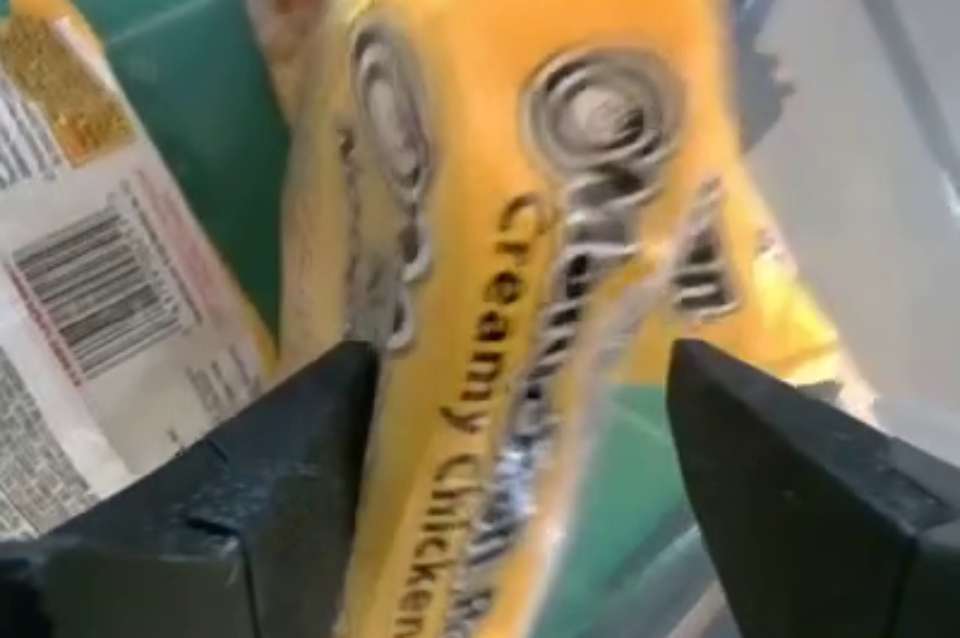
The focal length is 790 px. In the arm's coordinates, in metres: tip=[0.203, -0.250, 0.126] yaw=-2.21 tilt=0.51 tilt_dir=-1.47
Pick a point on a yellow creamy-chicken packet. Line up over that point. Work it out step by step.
Yellow creamy-chicken packet: at (531, 279)
Spot straight below the gripper: (335, 308)
Error right in the picture ≈ -0.011 m, ignoring height (the point only appears right of the landing spot because of the viewpoint)
Error up in the picture ≈ 0.017 m
Picture right, in the arm's axes = (cos(yaw), sin(yaw)) = (cos(-2.21), sin(-2.21)) = (-0.597, -0.803)
Picture up, in the arm's axes = (-sin(yaw), cos(yaw)) = (0.803, -0.597)
Move = error right × picture right + error up × picture up = -0.011 × (-0.597, -0.803) + 0.017 × (0.803, -0.597) = (0.020, -0.001) m
Target = tip + move = (0.203, -0.250) + (0.020, -0.001) = (0.223, -0.251) m
Length of the move = √(0.020² + (-0.001)²) = 0.02002 m
Already lined up (within 0.02 m)? 0.02002 ≥ 0.02, so no
